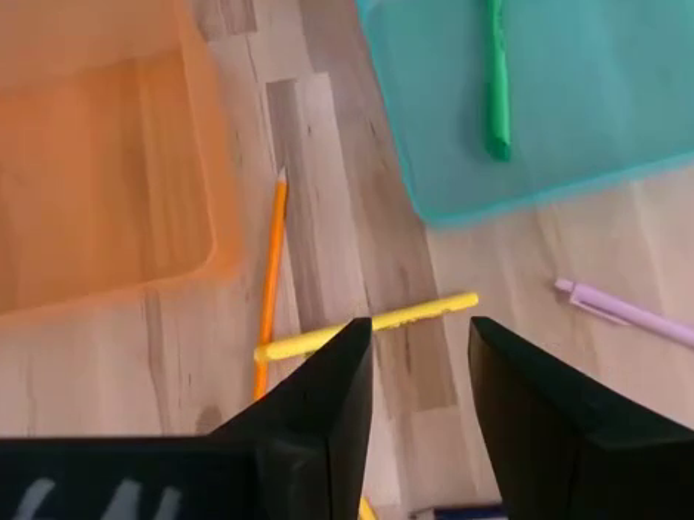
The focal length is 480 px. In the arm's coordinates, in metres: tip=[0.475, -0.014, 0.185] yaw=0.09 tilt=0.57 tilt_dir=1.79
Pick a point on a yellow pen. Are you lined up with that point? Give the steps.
Yellow pen: pixel (420, 312)
Where the gripper would land: (423, 346)
Gap right in the image ≈ -0.002 m
Gap up in the image ≈ 0.020 m
Image right, in the arm's axes = (cos(yaw), sin(yaw)) = (cos(0.09), sin(0.09)) = (0.996, 0.090)
Image up, in the arm's axes = (-sin(yaw), cos(yaw)) = (-0.090, 0.996)
Move = gap right × image right + gap up × image up = -0.002 × (0.996, 0.090) + 0.020 × (-0.090, 0.996) = (-0.004, 0.020) m
Target = tip + move = (0.475, -0.014) + (-0.004, 0.020) = (0.471, 0.006) m
Length of the move = √((-0.004)² + 0.020²) = 0.02040 m
Lined up (within 0.02 m)? 0.02040 ≥ 0.02, so no
